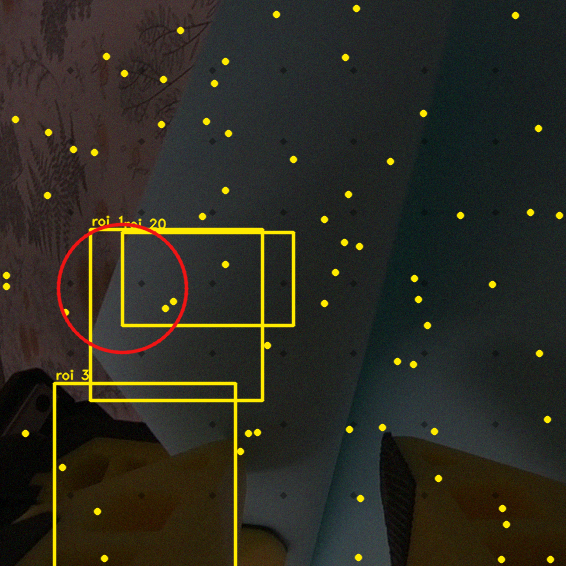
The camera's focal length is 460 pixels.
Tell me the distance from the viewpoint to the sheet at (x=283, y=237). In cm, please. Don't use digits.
Nine centimetres.

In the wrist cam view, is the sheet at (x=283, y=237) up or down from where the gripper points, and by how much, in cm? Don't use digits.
Up four centimetres.

